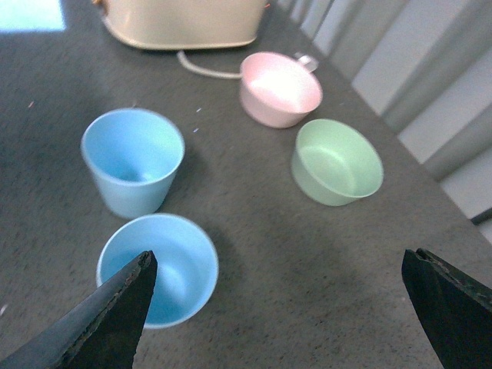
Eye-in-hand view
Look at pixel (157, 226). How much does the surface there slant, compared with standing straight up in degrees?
11°
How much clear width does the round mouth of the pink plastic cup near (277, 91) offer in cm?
11 centimetres
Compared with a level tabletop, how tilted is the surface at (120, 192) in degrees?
82°
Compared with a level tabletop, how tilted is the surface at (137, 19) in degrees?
82°
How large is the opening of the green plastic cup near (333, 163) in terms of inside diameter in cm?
12 centimetres
